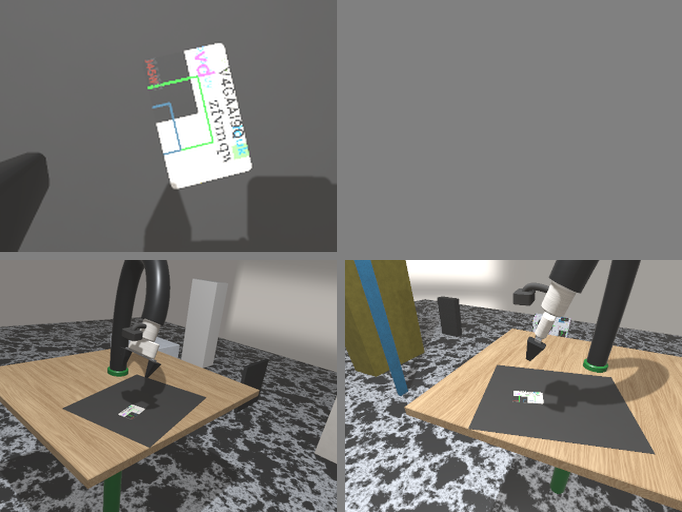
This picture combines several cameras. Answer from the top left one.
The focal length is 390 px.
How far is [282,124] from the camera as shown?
0.250m

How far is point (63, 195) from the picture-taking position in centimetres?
26.4

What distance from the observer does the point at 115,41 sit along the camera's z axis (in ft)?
0.811

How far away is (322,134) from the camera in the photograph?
0.250m

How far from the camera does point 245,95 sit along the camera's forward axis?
249 mm

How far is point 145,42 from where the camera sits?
0.246 m

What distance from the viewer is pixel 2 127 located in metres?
0.259

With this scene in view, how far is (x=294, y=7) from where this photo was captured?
0.238 metres
